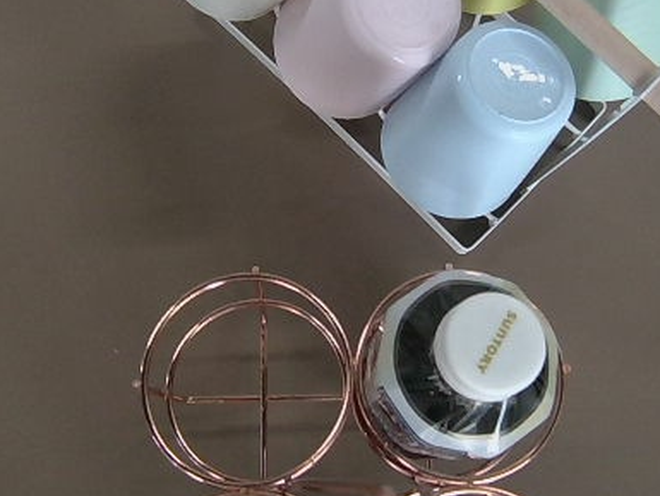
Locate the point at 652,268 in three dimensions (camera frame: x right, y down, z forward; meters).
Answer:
(0.198, 0.013, 0.486)

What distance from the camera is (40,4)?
49.7 cm

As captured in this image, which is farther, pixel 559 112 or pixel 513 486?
pixel 513 486

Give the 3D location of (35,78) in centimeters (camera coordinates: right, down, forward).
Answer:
(-18.0, -10.4, 49.0)

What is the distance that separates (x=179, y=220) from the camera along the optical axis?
18.93 inches

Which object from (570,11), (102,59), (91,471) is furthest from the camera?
(102,59)

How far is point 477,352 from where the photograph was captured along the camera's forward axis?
11.81 inches

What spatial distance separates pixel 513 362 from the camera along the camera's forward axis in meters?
0.300

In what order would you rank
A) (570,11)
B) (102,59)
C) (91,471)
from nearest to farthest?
(570,11) < (91,471) < (102,59)

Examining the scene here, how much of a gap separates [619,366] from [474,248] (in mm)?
112

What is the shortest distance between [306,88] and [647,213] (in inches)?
9.17

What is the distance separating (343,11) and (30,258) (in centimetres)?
24.3

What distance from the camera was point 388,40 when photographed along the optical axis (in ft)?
1.188

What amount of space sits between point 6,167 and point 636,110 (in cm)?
39.1

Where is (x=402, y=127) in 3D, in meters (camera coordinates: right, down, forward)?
(0.036, -0.059, 0.391)

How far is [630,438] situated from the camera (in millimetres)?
471

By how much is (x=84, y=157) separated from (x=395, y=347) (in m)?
0.255

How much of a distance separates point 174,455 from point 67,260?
0.426 feet

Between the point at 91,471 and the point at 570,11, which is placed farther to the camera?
the point at 91,471

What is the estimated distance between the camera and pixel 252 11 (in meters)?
0.418

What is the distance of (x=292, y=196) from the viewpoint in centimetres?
48.5

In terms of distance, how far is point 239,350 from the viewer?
47.1cm
